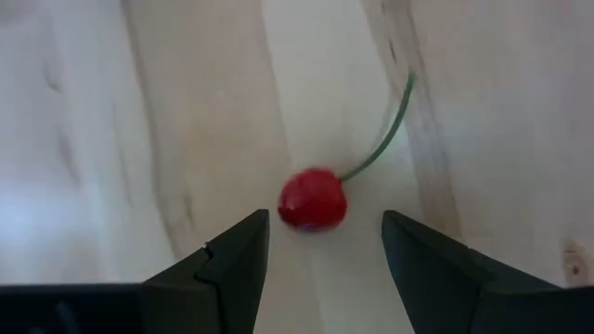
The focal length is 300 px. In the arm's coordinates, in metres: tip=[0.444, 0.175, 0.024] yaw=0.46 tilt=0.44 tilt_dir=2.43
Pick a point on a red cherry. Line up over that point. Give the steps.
Red cherry: pixel (315, 199)
Spot straight below the gripper: (327, 222)
Error right in the image: about -0.002 m
Error up in the image: about 0.009 m
Image right, in the arm's axes = (cos(yaw), sin(yaw)) = (cos(0.46), sin(0.46)) = (0.896, 0.444)
Image up, in the arm's axes = (-sin(yaw), cos(yaw)) = (-0.444, 0.896)
Move = error right * image right + error up * image up = -0.002 * (0.896, 0.444) + 0.009 * (-0.444, 0.896) = (-0.006, 0.007) m
Goal = tip + move = (0.444, 0.175) + (-0.006, 0.007) = (0.438, 0.182) m
Distance to move = sqrt((-0.006)^2 + 0.007^2) = 0.009 m
Lined up already (within 0.02 m)? 0.009 < 0.02, so yes
